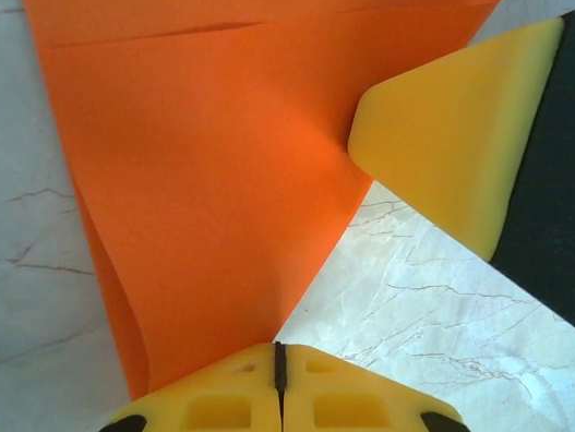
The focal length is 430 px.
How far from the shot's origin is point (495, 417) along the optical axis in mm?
190

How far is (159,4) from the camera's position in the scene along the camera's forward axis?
0.064 metres

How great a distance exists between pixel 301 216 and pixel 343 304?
3.2cm

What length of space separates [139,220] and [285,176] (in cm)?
2.9

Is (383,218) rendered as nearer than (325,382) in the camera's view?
No

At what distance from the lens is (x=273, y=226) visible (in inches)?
3.45

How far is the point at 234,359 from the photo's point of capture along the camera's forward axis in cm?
8.2

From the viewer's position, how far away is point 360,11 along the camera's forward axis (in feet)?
0.273

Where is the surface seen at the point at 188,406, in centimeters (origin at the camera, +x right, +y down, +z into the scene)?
(-1.6, 3.0, 6.7)

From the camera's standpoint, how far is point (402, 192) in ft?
0.244

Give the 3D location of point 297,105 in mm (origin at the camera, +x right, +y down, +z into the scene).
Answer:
(2, -21, 82)

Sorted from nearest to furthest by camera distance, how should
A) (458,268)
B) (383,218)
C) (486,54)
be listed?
(486,54), (383,218), (458,268)

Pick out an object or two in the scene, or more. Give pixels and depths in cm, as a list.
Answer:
- paper [219,162]: 7.7 cm

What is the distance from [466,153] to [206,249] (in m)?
0.048

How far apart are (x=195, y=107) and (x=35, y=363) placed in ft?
0.169

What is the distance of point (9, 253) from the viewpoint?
64 millimetres

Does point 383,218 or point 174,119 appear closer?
point 174,119

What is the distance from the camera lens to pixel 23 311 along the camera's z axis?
0.223ft
